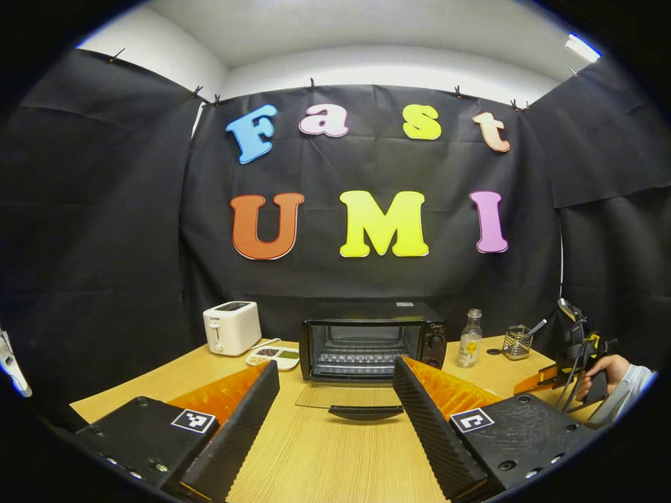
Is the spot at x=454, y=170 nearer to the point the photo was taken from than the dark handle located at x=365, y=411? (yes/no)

no

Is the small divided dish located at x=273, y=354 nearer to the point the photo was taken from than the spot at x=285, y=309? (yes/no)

yes

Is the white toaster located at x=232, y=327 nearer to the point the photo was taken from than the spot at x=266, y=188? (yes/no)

yes

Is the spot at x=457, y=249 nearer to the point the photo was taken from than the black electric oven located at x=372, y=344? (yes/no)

no

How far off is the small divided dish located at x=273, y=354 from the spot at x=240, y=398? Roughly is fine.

0.65 meters

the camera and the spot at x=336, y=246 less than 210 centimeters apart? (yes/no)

yes

